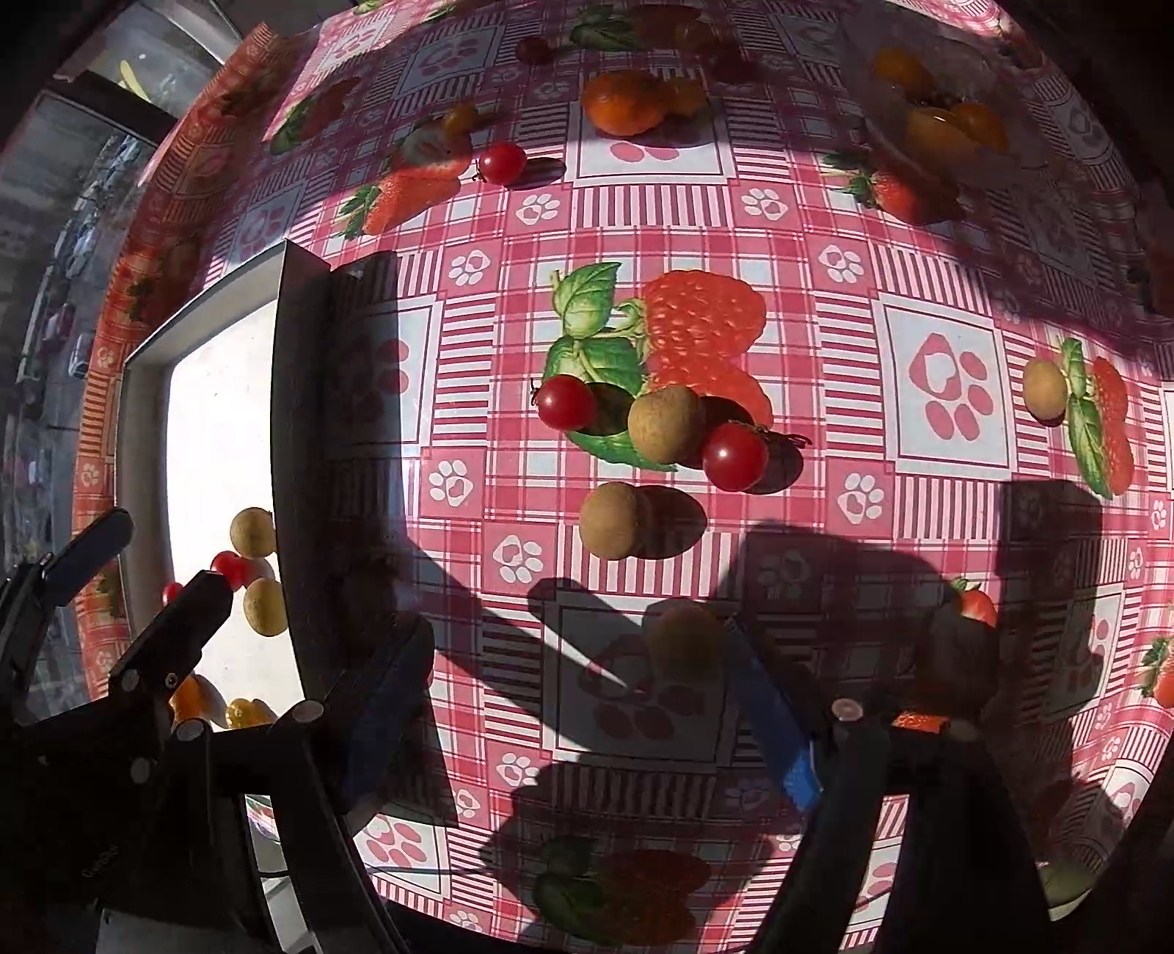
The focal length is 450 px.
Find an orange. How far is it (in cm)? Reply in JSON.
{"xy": [621, 114], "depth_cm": 13.7}
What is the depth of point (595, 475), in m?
0.161
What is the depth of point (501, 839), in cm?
17.0
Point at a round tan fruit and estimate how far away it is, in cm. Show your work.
Pixel: (666, 422)
Opposite edges: (630, 438), (703, 414)
Span in pixels = sqrt((703 - 630)**2 + (438 - 414)**2) = 77 px
Actual span ~ 2.4 cm
Distance = focal length * actual span / span in pixels = 450 * 2.4 / 77 = 14.0 cm
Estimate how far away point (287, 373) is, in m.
0.162
